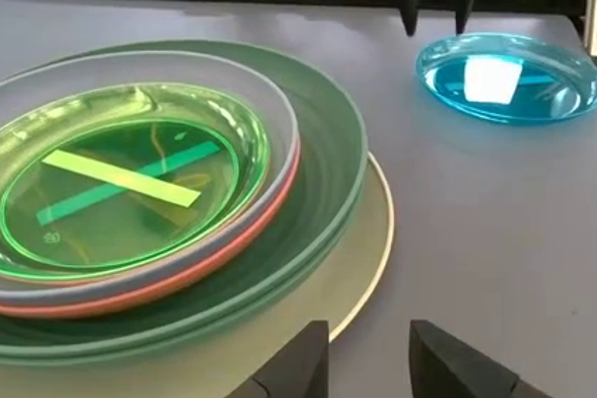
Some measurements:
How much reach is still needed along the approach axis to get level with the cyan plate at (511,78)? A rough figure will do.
33 centimetres from the fingertips.

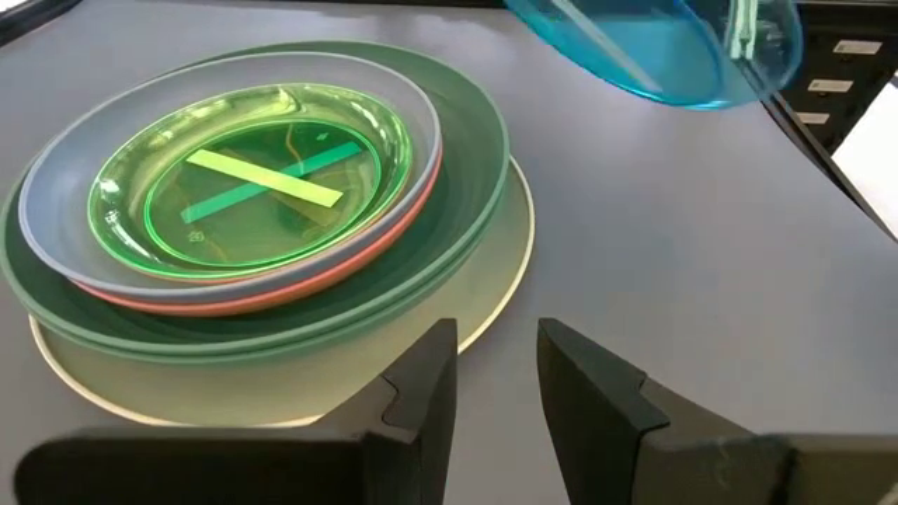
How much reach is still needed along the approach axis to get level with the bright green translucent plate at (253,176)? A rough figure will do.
15 centimetres from the fingertips.

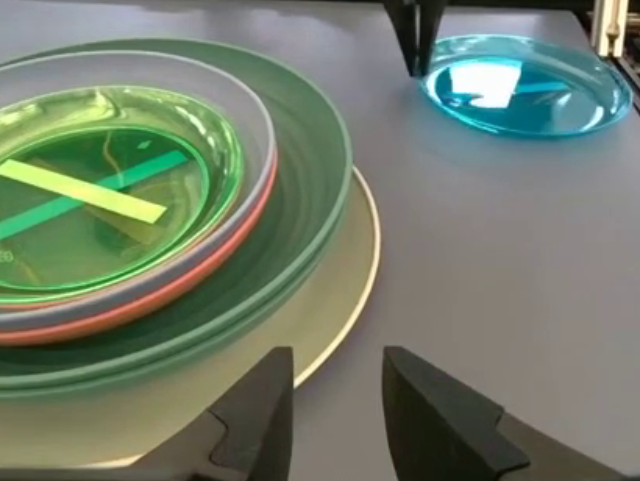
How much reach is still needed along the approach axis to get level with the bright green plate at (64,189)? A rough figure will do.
14 centimetres from the fingertips.

